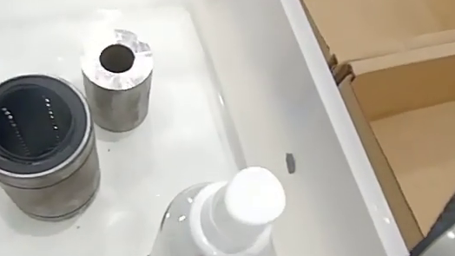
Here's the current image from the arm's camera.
* **deeper object, the silver metal cylinder @ (118,62) vs the bottle @ (241,209):** the silver metal cylinder
* **the silver metal cylinder @ (118,62) span:** 0.058 m
* **width of the silver metal cylinder @ (118,62) in scene:** 0.034 m
